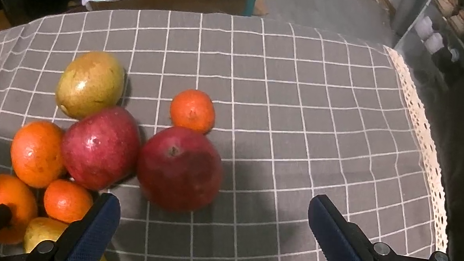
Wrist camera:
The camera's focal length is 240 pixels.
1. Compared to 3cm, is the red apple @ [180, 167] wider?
yes
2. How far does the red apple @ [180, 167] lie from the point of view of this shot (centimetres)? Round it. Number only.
17
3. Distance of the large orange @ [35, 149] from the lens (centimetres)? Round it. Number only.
16
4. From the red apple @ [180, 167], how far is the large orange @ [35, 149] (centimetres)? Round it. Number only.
13
